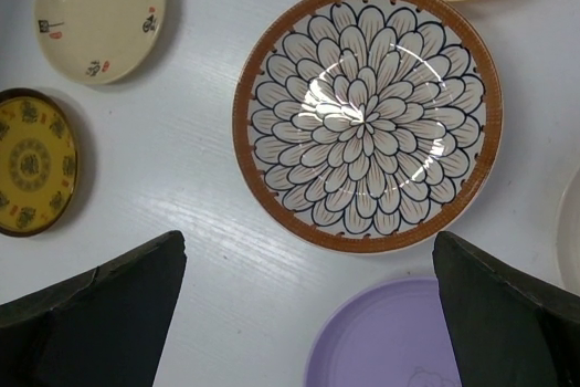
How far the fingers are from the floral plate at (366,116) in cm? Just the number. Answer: 21.9
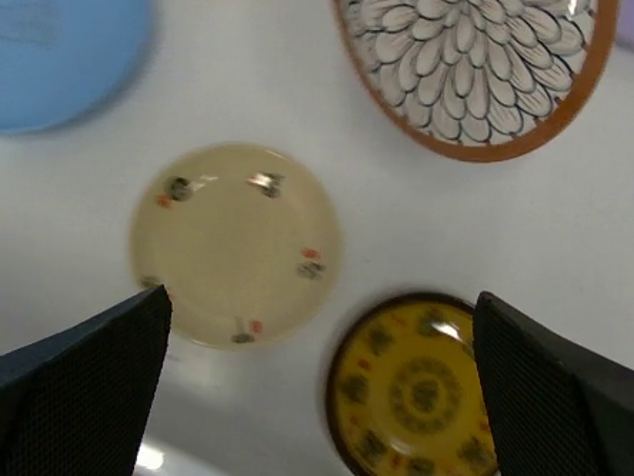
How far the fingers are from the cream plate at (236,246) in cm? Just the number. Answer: 27.8
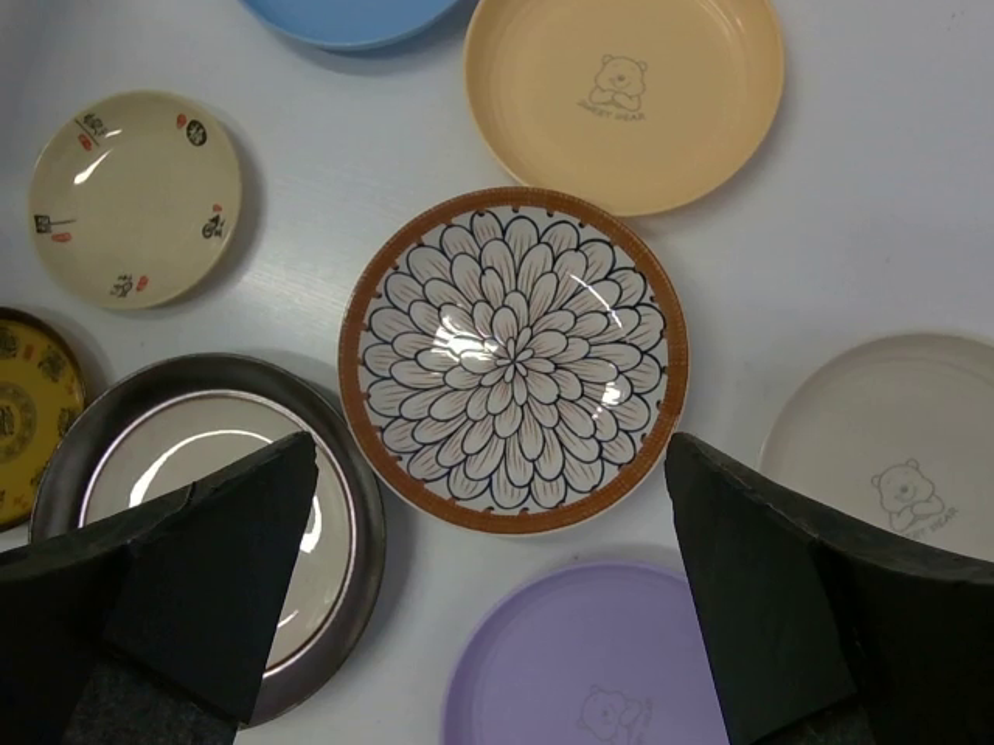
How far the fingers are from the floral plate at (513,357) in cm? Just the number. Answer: 23.8
